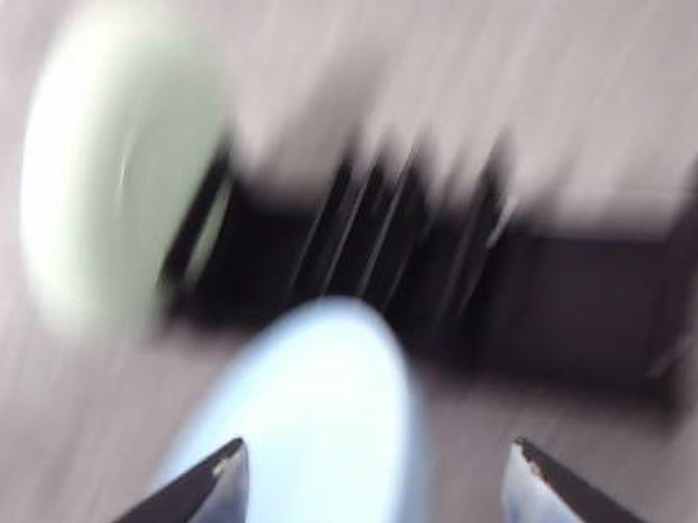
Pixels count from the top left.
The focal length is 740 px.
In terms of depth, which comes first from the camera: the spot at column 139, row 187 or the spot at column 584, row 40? the spot at column 139, row 187
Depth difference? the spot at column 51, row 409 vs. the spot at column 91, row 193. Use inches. about 6.0 in
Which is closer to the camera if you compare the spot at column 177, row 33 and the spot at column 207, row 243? the spot at column 177, row 33
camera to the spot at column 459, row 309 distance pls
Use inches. about 16.7 in
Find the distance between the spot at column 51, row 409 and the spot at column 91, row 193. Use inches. about 9.0 in
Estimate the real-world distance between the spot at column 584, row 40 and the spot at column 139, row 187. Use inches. about 13.0 in
